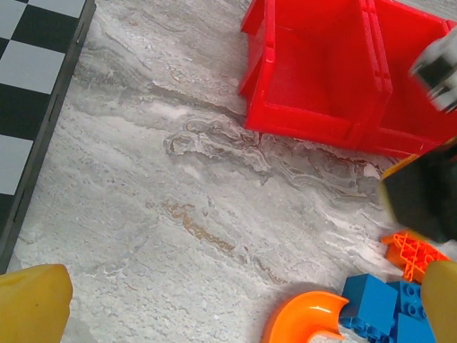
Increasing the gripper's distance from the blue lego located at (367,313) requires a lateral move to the left.
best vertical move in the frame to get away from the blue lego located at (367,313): up
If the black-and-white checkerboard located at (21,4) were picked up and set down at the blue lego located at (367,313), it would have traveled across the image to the right.
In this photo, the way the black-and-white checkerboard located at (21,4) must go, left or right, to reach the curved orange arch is right.
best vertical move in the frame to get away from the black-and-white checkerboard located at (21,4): down
